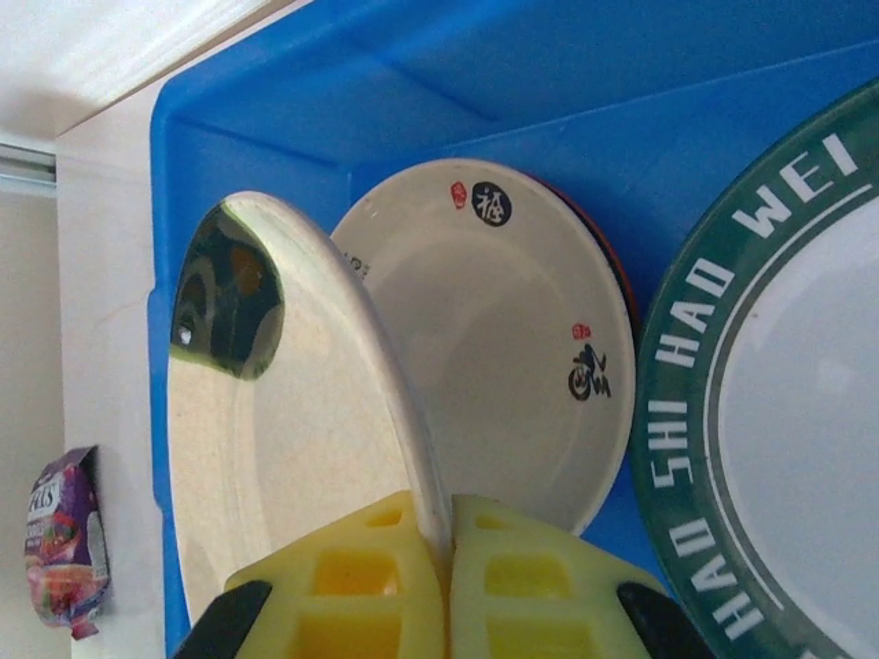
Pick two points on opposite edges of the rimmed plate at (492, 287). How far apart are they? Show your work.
Real size: about 12.9 cm
Edges: (431, 163), (593, 516)
Size in the image = sqrt((593 - 431)^2 + (516 - 163)^2) = 388 px
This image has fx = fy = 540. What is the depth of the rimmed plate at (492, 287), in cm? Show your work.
Distance = focal length * real size / size in the image = 540 * 12.9 / 388 = 18.0 cm
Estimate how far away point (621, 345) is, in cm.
15.0
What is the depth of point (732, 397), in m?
0.148
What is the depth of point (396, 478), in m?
0.114
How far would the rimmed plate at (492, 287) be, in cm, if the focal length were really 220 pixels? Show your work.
Distance = focal length * real size / size in the image = 220 * 12.9 / 388 = 7.3 cm
